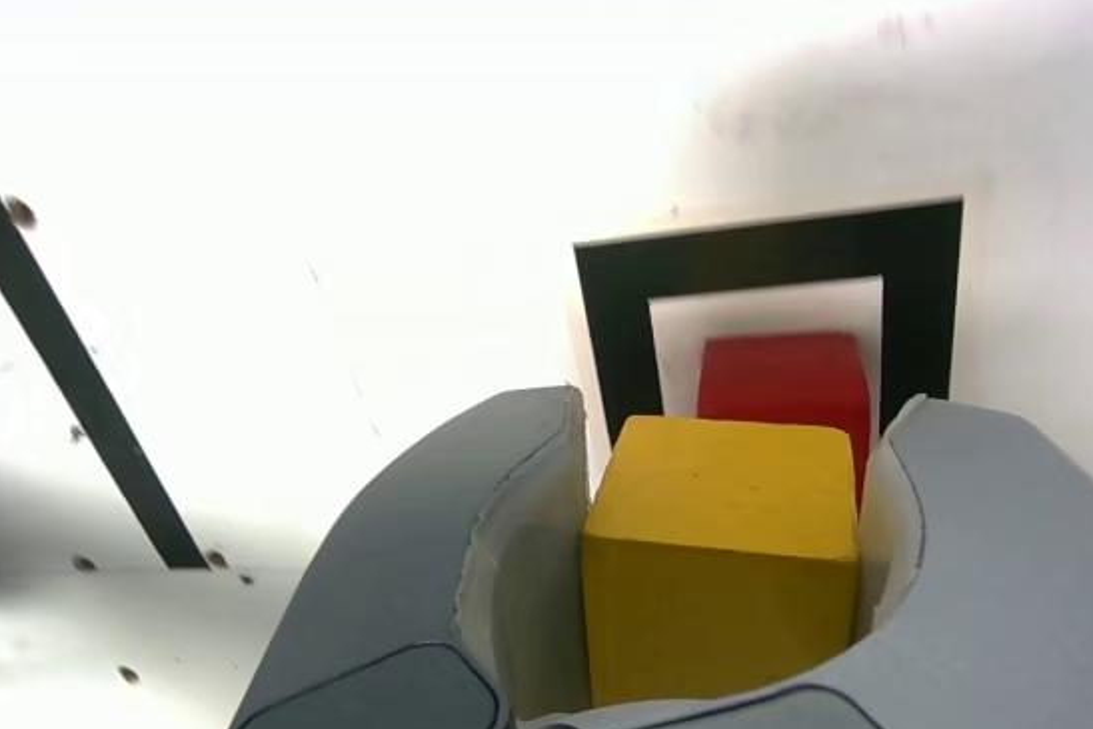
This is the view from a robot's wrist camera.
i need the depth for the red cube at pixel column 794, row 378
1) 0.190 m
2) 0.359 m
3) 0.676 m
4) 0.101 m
1) 0.190 m
